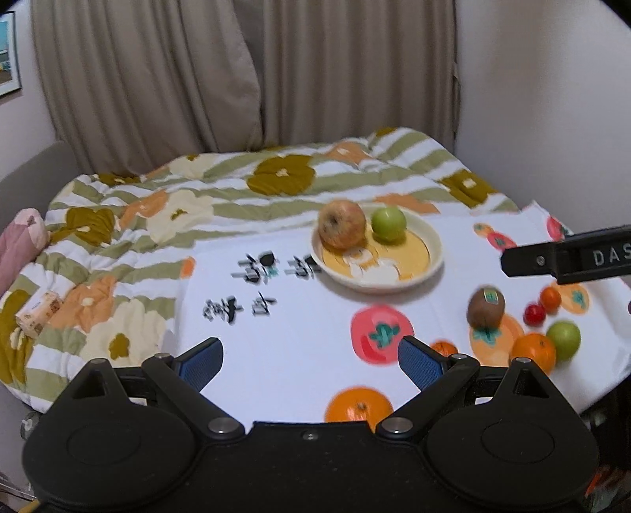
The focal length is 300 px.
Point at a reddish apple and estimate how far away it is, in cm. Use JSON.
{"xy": [341, 229], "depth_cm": 40.7}
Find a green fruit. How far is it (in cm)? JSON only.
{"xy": [389, 224], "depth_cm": 42.9}
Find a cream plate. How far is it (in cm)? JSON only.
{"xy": [430, 253], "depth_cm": 41.9}
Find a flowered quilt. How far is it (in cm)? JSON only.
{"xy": [158, 205], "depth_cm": 99.0}
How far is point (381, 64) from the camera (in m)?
1.157
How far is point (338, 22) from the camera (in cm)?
99.4
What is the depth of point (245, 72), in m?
0.991
